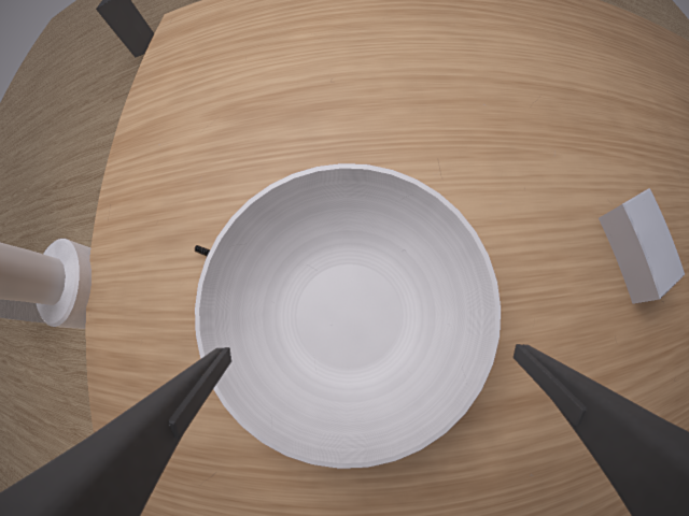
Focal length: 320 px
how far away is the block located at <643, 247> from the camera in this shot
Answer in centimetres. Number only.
16.4
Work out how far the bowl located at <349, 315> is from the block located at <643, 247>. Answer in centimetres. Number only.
22.9
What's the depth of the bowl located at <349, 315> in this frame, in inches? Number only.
8.2
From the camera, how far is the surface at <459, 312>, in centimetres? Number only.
18.1
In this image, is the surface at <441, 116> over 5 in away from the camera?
Yes.
